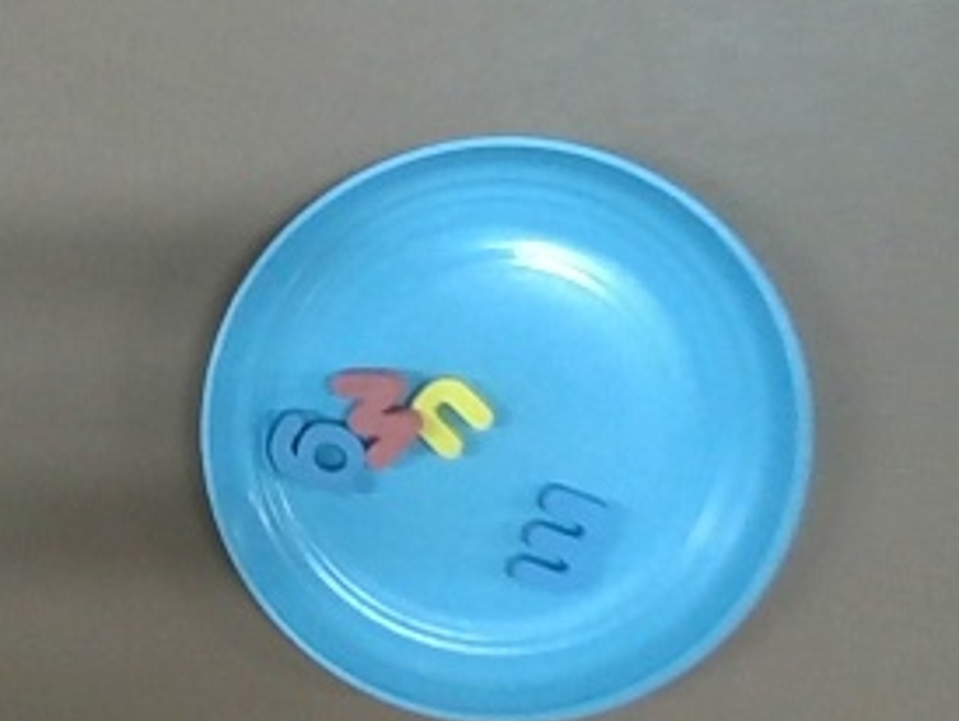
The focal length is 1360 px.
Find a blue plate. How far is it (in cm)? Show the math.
Position in the image: (512, 393)
Edge pixels: (204, 432), (810, 432)
Apparent span = 810 − 204 = 606 px
Actual span ≈ 19.6 cm
Distance from the camera = focal length × actual span / apparent span = 1360 × 19.6 / 606 = 44.0 cm
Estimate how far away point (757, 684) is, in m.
0.473
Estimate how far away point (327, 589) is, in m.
0.472
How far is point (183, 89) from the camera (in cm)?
45.5
